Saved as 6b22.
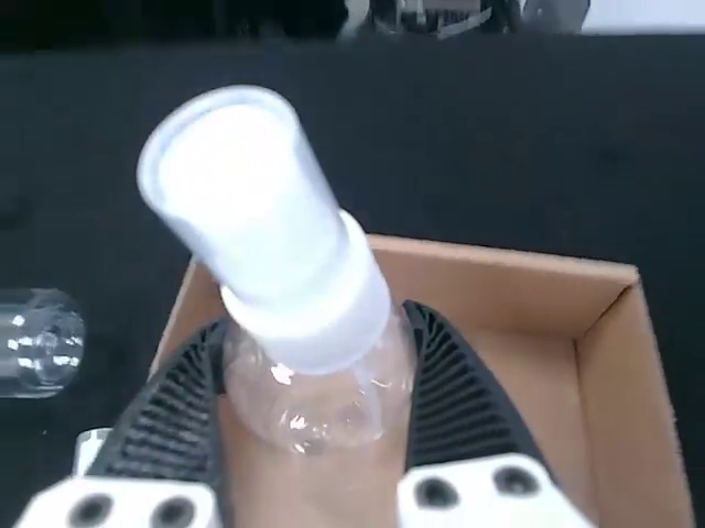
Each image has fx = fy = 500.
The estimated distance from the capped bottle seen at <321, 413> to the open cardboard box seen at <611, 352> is 4.6 inches.
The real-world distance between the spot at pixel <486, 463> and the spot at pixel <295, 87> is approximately 10.2 inches.
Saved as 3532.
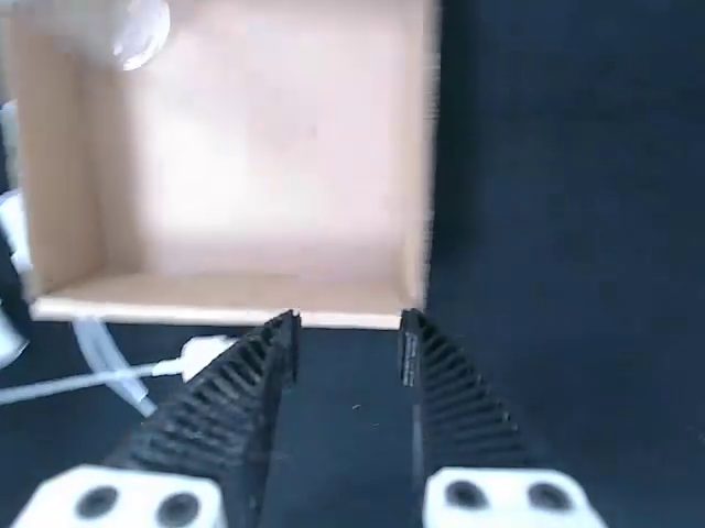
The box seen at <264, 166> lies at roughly 9.0 inches from the camera.
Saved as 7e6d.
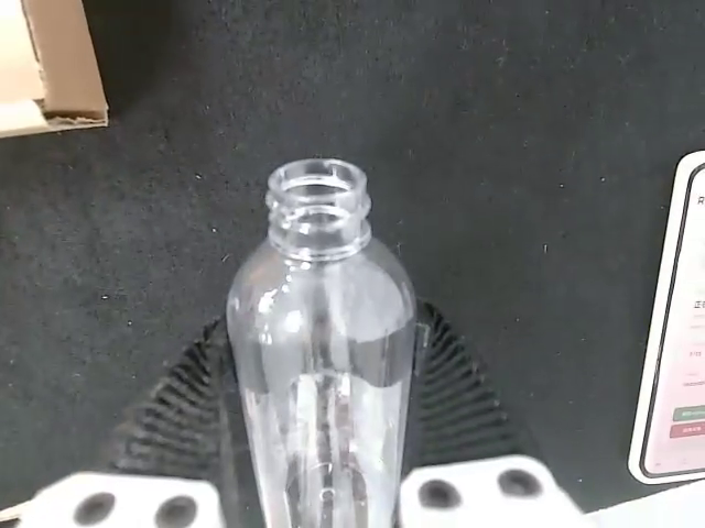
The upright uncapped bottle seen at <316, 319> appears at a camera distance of 4.2 inches.
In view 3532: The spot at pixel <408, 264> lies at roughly 8.9 inches from the camera.
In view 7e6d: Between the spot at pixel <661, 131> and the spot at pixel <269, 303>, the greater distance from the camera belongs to the spot at pixel <661, 131>.
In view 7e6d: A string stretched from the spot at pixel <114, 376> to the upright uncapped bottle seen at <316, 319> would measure 5.4 inches.
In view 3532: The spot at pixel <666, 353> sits 10.1 inches from the camera.
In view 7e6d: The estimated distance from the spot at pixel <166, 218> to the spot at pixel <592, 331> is 7.3 inches.
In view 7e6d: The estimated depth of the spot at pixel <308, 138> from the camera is 7.4 inches.
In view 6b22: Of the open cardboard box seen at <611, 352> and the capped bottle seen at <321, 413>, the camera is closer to the capped bottle.
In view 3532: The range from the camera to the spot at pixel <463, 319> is 10.0 inches.
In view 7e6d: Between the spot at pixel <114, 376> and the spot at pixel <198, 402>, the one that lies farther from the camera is the spot at pixel <114, 376>.
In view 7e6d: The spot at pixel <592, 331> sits 8.7 inches from the camera.
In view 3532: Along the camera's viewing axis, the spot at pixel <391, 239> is 9.3 inches out.
